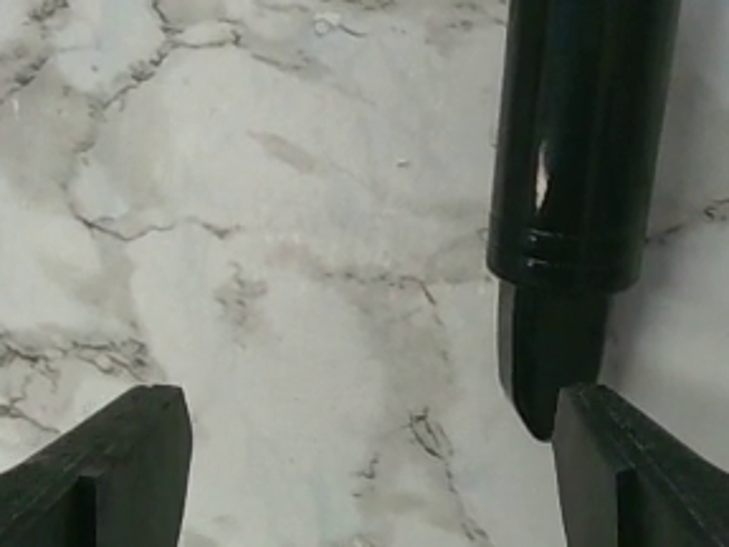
Camera-wise, the spot at pixel (525, 279) or the spot at pixel (26, 520), which is closer?
The spot at pixel (26, 520).
Camera-wise, the spot at pixel (112, 102) or the spot at pixel (461, 97), which is closer?
The spot at pixel (461, 97).
Camera-wise, the spot at pixel (193, 543) or the spot at pixel (168, 419), which is closer?
The spot at pixel (168, 419).
Estimate the real-world distance between the spot at pixel (193, 543) and the spot at pixel (168, 419). Answer in cm. A rough figure will do.
17 cm.
